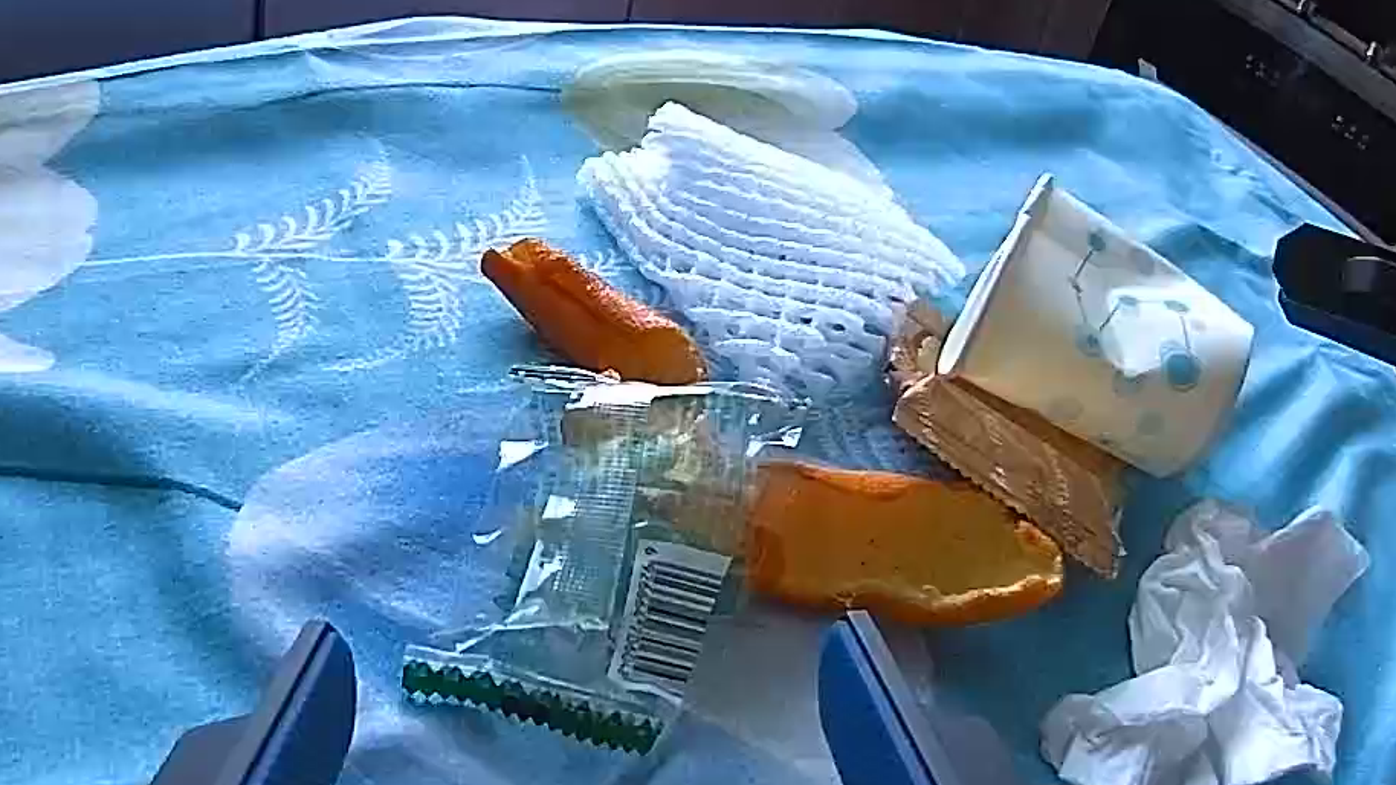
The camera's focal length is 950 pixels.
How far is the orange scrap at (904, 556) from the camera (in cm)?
19.4
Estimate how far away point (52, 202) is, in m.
0.24
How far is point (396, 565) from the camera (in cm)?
17.9
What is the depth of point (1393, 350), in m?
0.19
